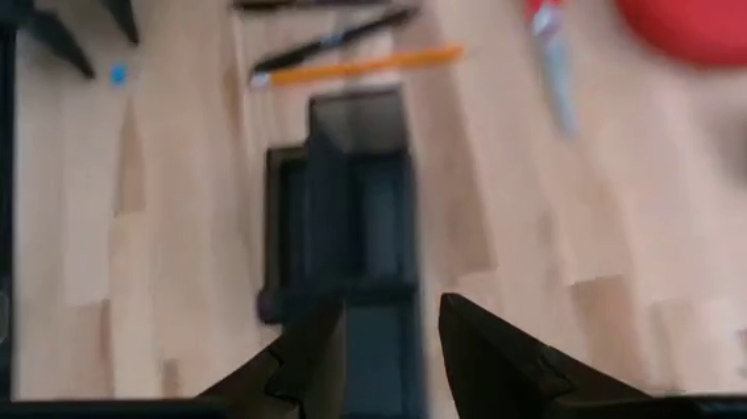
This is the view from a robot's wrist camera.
The lateral move that lines the hand up with the red-handled scissors at pixel <552, 48> is 133 millimetres right.
The red-handled scissors at pixel <552, 48> have a depth from the camera of 314 millimetres.
Viewed through the wrist-mounted camera, the red-handled scissors at pixel <552, 48> are displaced vertically from the gripper's boresight by 77 millimetres up.
